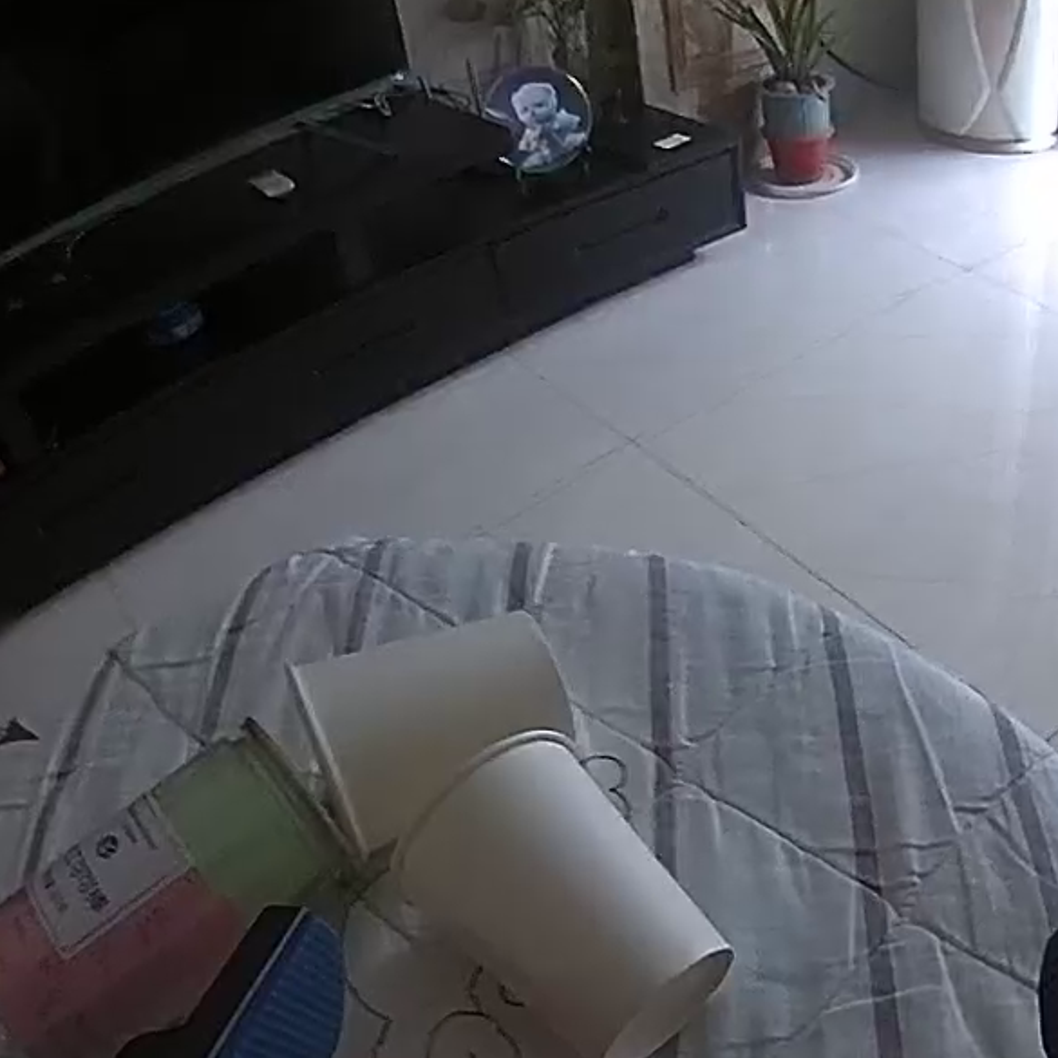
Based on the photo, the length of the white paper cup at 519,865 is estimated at 4.1 in.
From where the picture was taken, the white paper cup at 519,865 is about 12.5 in away.
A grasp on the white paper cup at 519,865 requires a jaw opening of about 2.3 in.
